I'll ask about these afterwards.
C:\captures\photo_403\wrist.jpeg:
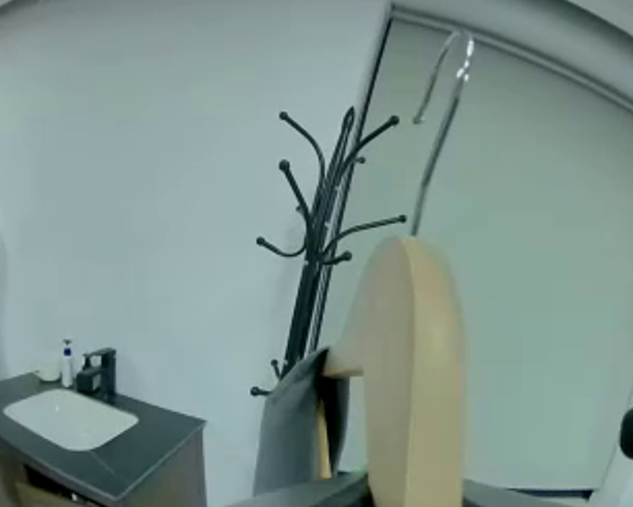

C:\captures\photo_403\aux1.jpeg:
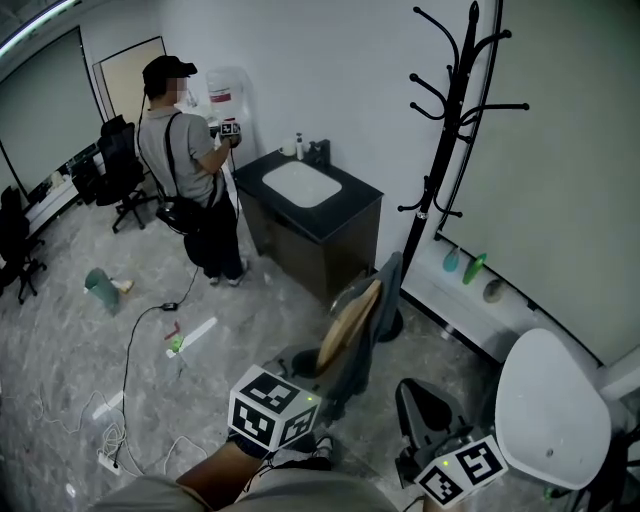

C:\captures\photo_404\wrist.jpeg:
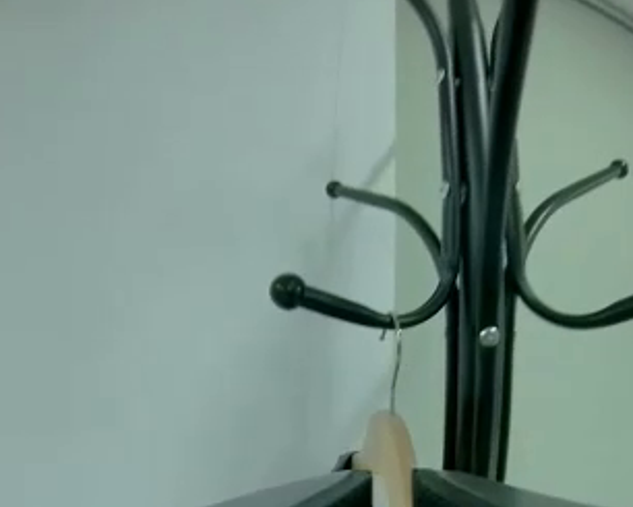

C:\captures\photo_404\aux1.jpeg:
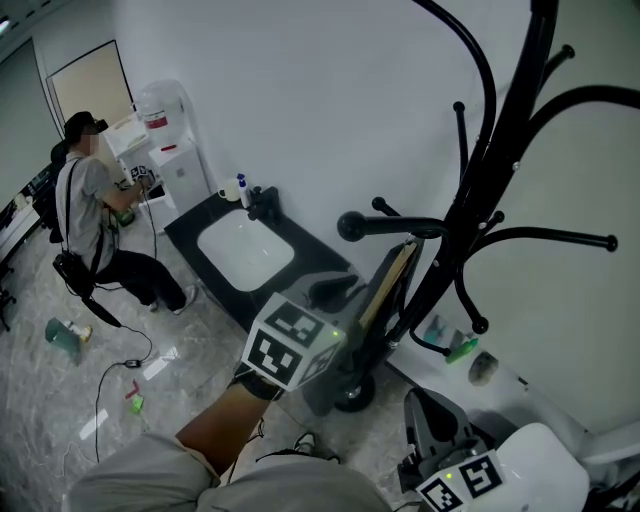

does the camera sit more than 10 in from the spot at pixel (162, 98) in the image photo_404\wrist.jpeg Yes.
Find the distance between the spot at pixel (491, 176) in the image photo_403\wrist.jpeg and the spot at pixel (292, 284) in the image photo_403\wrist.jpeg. 34.7 in.
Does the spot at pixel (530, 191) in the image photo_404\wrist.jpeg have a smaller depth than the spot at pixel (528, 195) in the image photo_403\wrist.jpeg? Yes.
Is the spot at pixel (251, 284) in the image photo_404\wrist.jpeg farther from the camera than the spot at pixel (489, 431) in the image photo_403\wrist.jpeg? No.
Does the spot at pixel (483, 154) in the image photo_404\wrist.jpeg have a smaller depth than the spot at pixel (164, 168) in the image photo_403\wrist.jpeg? Yes.
